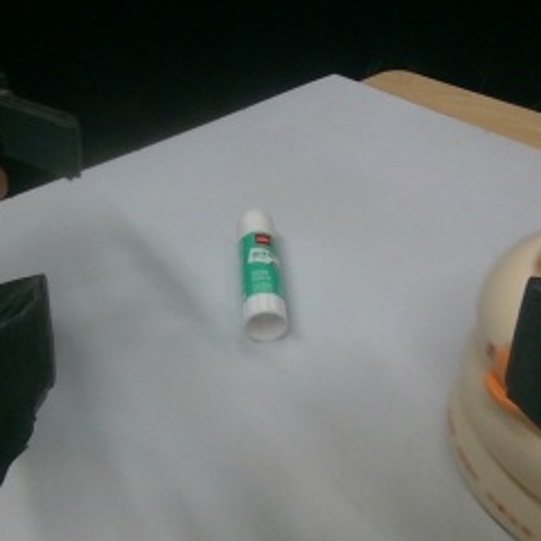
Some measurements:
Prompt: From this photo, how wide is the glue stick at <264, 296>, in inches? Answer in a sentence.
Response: The real-world width of the glue stick at <264, 296> is close to 0.9 inches.

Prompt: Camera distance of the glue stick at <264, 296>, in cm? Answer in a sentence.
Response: Relative to the camera, the glue stick at <264, 296> sits at a depth of 27.3 centimeters.

